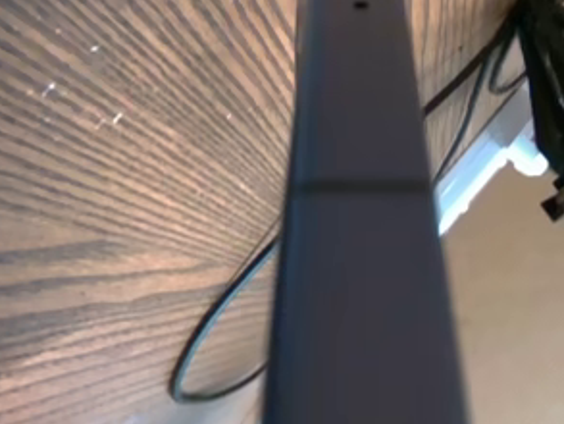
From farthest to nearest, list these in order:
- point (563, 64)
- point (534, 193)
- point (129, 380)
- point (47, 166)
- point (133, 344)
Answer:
point (534, 193)
point (563, 64)
point (129, 380)
point (133, 344)
point (47, 166)

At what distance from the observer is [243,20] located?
15.1 centimetres

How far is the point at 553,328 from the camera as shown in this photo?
2.814 feet

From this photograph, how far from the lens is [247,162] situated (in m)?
0.208

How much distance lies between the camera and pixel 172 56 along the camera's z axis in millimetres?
140

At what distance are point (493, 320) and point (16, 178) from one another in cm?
85.3

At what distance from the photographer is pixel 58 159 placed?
0.447 feet

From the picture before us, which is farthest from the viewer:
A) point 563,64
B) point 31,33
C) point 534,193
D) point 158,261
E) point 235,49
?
point 534,193

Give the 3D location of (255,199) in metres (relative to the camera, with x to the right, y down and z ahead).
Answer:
(-0.009, -0.005, 0.234)

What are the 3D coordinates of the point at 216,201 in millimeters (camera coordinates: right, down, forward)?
(-21, -4, 210)

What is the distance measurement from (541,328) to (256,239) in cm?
72.3

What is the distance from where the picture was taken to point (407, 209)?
0.066 m

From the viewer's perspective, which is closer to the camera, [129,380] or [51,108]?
[51,108]

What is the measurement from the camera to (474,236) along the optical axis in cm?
91.3

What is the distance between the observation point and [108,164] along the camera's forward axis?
0.151m

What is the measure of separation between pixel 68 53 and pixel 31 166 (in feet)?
0.087

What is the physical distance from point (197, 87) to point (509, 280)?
82.3cm

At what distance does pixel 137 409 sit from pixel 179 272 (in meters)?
0.107

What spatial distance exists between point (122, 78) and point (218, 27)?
2.6 centimetres

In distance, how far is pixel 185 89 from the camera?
0.153 metres

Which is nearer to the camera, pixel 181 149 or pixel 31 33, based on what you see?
pixel 31 33

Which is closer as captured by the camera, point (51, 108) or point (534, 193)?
point (51, 108)

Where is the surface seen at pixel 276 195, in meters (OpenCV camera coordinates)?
(-0.002, -0.007, 0.249)
